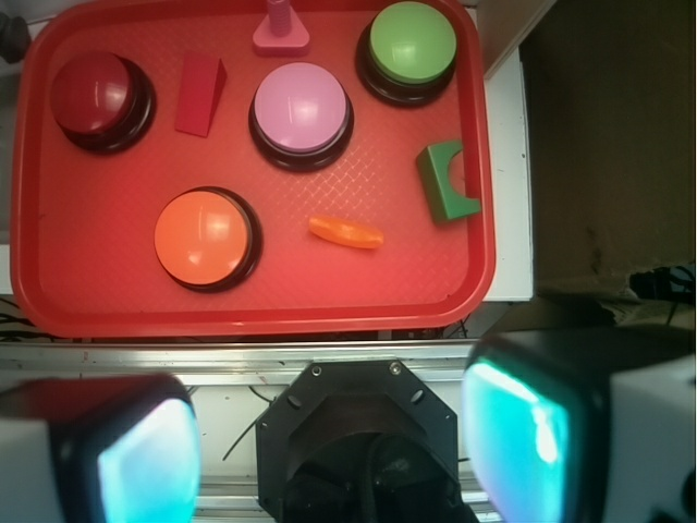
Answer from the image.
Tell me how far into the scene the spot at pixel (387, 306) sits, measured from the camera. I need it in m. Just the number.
0.299

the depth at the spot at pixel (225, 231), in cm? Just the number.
27.0

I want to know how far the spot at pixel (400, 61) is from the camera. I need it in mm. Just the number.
276

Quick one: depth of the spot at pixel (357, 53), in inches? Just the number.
11.9

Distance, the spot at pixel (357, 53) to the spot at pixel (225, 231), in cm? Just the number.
18.9

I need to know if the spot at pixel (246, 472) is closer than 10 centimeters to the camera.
No

